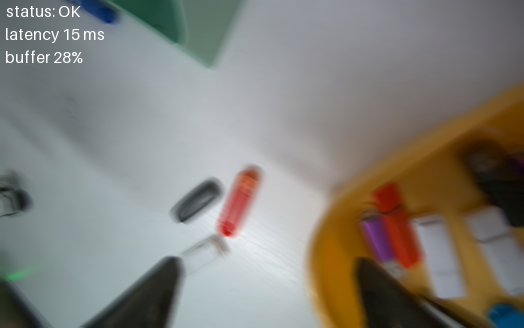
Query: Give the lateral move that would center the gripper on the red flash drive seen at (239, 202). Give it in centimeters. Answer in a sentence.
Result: For the fingers to line up with the red flash drive seen at (239, 202), the hand should shift 2.1 centimetres to the left.
